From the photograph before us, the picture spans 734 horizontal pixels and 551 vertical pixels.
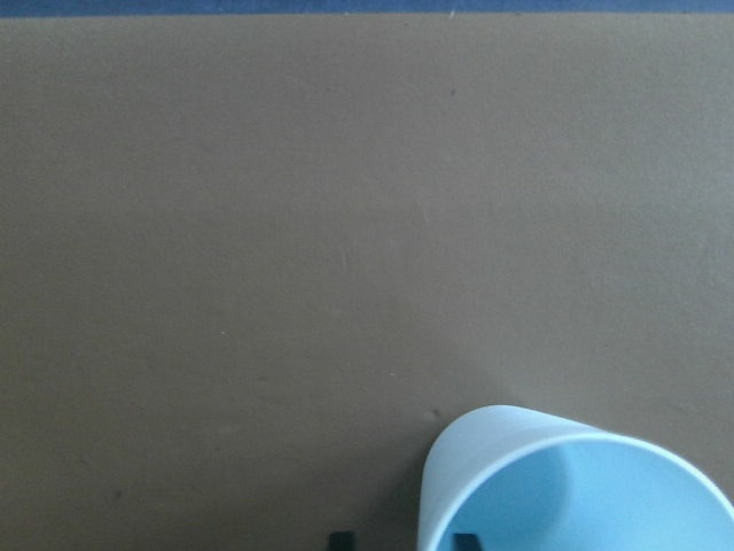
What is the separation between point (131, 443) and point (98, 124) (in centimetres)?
12.2

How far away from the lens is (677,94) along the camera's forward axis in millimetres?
209

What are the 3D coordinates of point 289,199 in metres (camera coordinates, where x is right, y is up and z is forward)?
(-0.030, 0.031, 0.205)

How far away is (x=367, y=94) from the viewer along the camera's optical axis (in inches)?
8.17

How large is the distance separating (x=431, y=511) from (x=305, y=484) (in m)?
0.050

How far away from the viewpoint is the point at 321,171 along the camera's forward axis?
20.6 centimetres

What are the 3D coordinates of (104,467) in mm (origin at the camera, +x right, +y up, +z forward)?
(-98, -71, 199)

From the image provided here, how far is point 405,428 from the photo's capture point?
0.201 meters

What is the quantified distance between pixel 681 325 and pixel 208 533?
195 mm

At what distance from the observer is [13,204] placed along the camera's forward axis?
204mm

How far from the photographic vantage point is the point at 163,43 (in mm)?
208

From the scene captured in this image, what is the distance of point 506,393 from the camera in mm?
202

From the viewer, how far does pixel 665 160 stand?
207 millimetres

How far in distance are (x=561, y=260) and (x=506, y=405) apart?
5.9 cm

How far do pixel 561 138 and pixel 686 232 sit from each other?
0.060m

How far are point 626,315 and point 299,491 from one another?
141mm

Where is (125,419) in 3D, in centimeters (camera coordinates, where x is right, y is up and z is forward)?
(-9.1, -5.3, 20.0)

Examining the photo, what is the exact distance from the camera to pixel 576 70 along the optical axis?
0.209 metres
